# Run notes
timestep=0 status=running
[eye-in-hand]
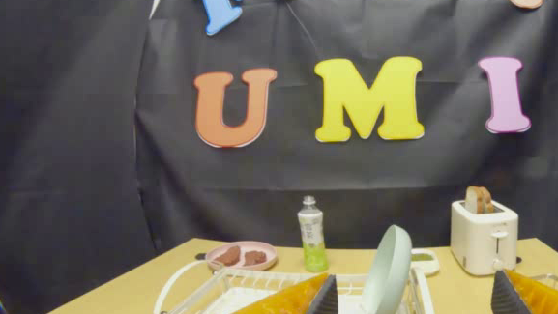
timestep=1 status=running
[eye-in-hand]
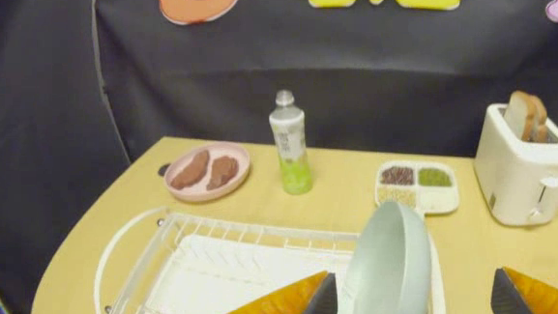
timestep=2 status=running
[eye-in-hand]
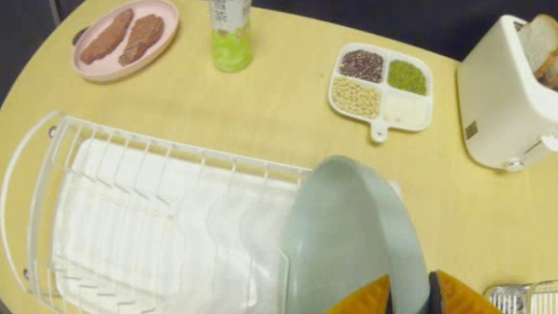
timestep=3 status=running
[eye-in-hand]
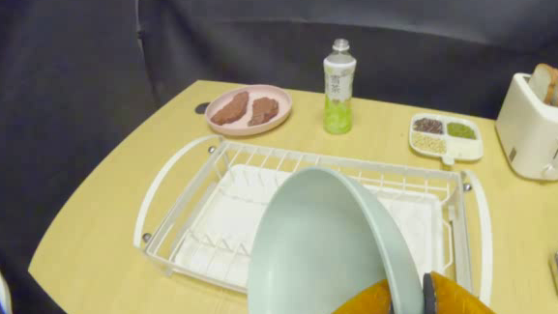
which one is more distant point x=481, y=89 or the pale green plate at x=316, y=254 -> point x=481, y=89
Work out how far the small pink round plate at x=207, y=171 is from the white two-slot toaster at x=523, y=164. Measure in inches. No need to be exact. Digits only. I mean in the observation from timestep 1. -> 24
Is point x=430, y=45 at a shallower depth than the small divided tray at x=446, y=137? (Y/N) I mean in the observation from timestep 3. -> N
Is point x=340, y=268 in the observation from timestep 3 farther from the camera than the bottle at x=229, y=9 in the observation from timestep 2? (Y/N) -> N
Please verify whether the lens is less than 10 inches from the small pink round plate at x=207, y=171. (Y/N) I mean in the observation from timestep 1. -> N
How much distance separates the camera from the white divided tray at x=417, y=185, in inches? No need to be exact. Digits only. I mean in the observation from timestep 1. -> 21
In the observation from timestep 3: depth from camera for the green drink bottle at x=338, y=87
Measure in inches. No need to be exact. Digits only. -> 23
